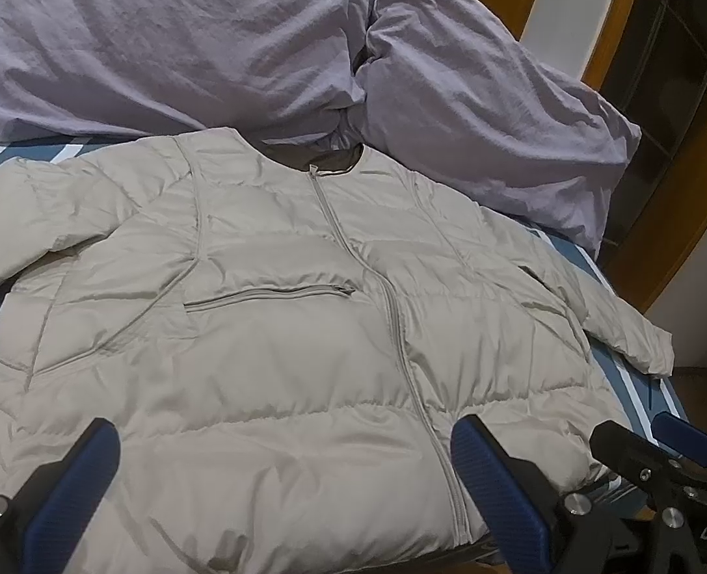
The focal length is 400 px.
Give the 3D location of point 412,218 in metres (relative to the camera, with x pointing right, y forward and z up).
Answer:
(0.076, 0.500, 0.087)

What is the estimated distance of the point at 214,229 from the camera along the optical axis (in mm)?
358

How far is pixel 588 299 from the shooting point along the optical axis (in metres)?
0.52

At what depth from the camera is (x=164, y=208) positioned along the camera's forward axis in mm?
359

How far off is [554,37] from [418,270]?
679 millimetres

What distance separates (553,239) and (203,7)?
69.1 cm

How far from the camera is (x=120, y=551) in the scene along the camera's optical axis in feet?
0.43

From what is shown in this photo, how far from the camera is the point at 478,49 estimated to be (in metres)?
0.53

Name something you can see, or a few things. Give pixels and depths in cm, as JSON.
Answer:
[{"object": "beige puffer jacket", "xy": [276, 342], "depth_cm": 24.8}]

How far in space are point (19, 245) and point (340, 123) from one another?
488mm

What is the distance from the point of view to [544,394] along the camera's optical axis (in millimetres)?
332

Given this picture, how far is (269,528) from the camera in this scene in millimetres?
158

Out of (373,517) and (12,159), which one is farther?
(12,159)

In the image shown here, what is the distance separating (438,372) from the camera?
11.62 inches

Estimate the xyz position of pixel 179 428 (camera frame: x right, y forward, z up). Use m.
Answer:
(-0.099, 0.205, -0.082)

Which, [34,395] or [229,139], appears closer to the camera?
[34,395]

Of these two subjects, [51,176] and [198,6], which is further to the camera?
[198,6]

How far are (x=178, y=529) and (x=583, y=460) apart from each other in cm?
29.3
